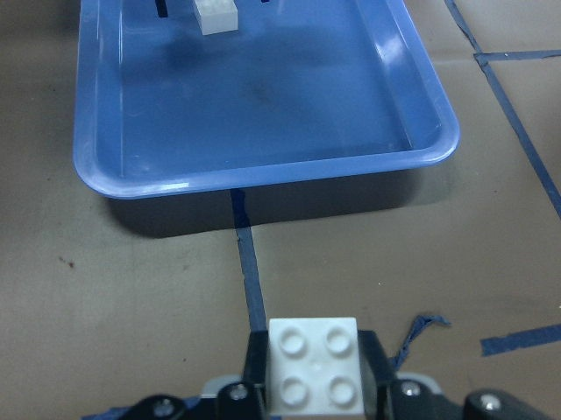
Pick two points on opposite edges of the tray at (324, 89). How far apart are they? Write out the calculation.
True size ≈ 26.2 cm
Edges: (76, 99), (447, 99)
Size in the image = 447 - 76 = 371 px
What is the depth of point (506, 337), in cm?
25.8
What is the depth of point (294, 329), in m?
0.15
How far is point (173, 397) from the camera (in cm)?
11.1
